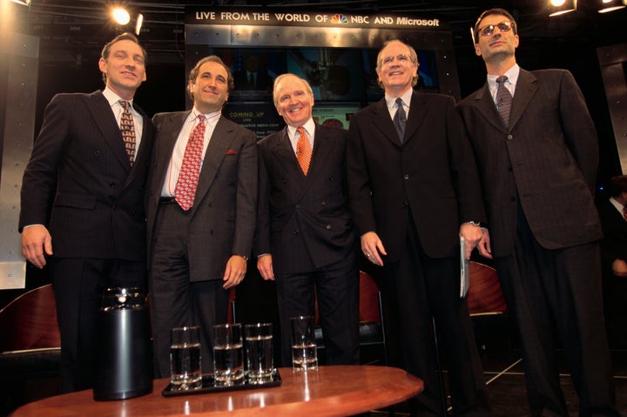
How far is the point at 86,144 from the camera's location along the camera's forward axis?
2.09 m

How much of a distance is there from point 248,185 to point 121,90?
0.82 m

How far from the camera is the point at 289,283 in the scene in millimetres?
2148

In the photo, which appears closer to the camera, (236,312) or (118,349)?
(118,349)

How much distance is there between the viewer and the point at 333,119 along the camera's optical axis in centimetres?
479

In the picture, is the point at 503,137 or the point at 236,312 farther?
the point at 236,312

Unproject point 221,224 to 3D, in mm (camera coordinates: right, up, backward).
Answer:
(-430, -73, -2152)

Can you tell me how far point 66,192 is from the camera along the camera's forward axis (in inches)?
79.3

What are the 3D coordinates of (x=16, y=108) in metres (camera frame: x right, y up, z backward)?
(-2.93, 0.99, -4.55)

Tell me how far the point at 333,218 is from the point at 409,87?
2.49ft

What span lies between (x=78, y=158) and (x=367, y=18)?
12.7ft

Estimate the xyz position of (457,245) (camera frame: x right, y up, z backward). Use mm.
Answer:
(608, -158, -1942)

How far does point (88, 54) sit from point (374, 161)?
522 centimetres

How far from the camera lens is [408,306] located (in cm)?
194

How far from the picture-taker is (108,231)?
6.57 ft

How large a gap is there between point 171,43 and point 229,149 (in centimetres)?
458

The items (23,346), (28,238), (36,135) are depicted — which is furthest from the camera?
(36,135)

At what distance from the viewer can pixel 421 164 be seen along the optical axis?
204cm

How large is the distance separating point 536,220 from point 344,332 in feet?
3.15

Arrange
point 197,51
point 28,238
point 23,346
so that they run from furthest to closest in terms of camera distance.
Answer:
point 197,51 → point 23,346 → point 28,238

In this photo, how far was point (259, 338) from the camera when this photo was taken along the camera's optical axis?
4.63 ft

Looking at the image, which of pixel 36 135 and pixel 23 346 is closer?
pixel 23 346

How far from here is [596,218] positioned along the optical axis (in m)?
1.90
